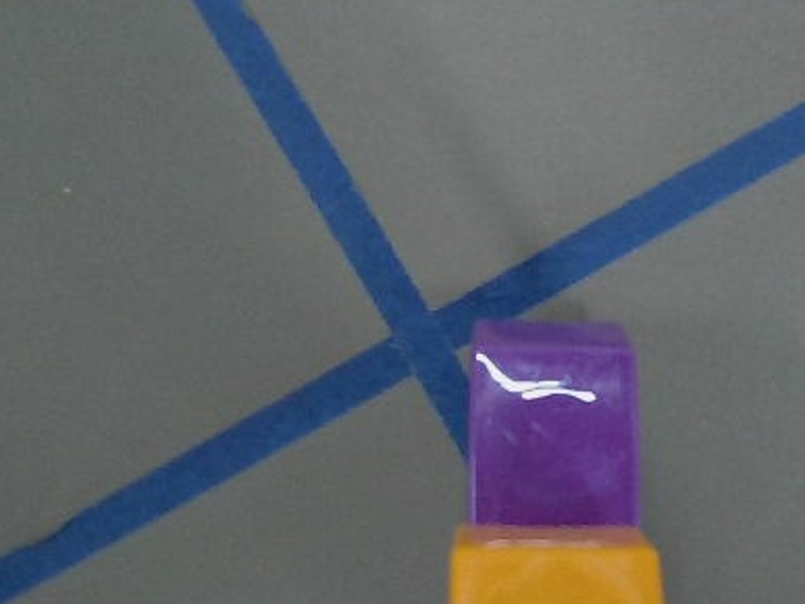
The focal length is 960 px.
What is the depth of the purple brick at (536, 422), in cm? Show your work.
Actual size ≈ 3.1 cm
Edges: (471, 422), (637, 422)
Apparent size = 637 - 471 = 166 px
Depth = focal length * actual size / apparent size = 960 * 3.1 / 166 = 17.9 cm
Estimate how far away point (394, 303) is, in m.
0.211
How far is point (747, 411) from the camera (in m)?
0.209
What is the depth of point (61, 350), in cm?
21.5
